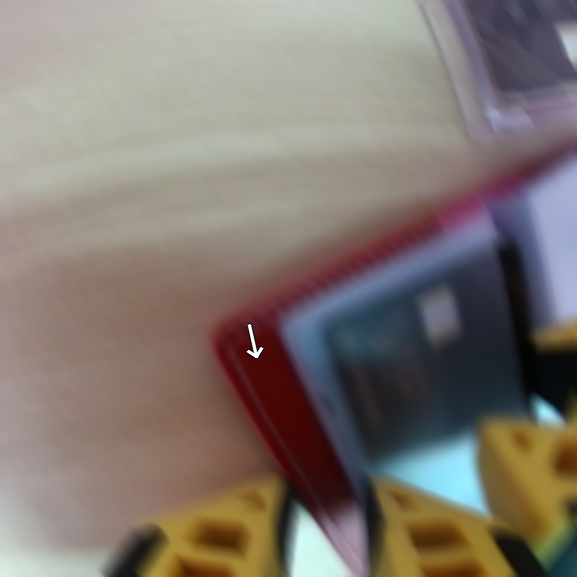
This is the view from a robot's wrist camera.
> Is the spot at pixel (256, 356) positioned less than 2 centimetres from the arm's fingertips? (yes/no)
No.
